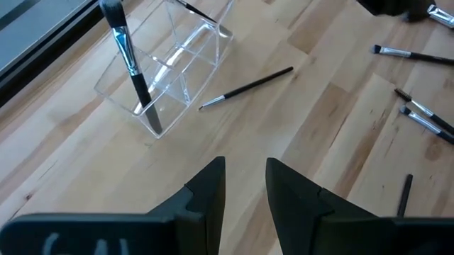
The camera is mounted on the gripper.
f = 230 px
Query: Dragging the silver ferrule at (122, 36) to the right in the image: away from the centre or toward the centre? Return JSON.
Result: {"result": "toward the centre"}
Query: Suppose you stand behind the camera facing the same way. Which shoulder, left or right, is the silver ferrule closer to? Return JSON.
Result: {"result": "left"}
